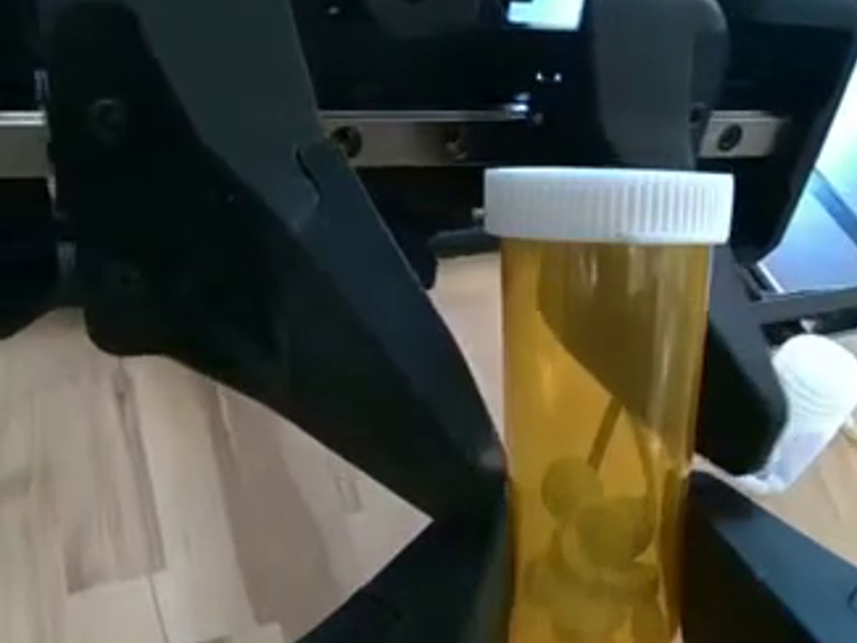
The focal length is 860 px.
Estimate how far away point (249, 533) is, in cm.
42.9
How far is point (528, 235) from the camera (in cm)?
9.0
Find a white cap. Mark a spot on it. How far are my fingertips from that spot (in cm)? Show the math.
Where the fingertips would meet: at (599, 508), depth: about 10.9 cm
White cap: at (647, 206), depth: about 8.6 cm
Ahead = object depth - fingertip depth = 8.6 - 10.9 = -2.3 cm
Right of the fingertips: about 0.3 cm
Down from the fingertips: about -3.4 cm
Straight-line distance = sqrt(ahead^2 + right^2 + down^2) = sqrt((-2.3)^2 + 0.3^2 + (-3.4)^2) = 4.1 cm
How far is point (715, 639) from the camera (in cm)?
8.4
